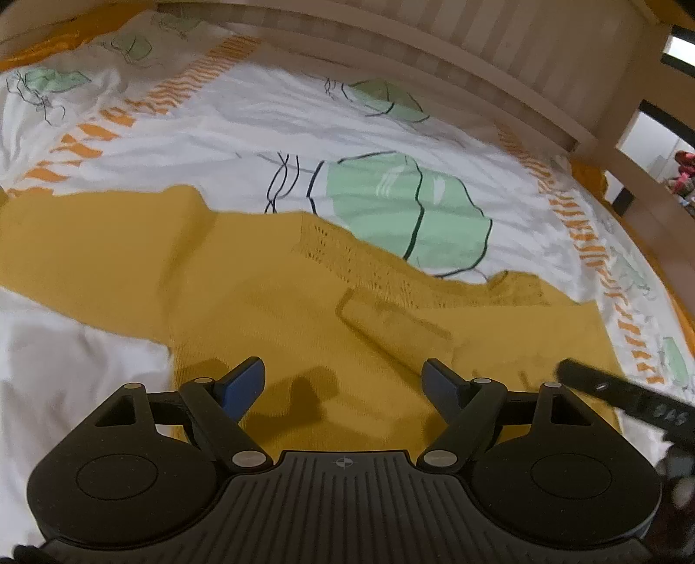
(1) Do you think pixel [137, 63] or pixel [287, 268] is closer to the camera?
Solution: pixel [287, 268]
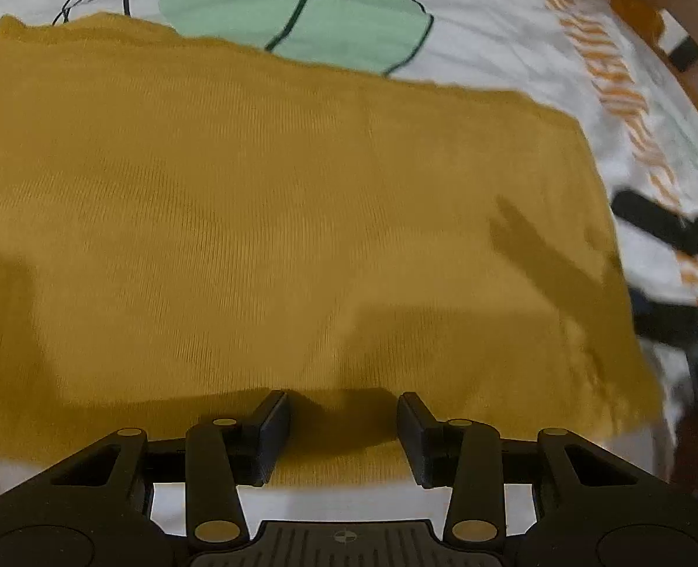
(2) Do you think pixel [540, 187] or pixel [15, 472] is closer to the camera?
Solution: pixel [15, 472]
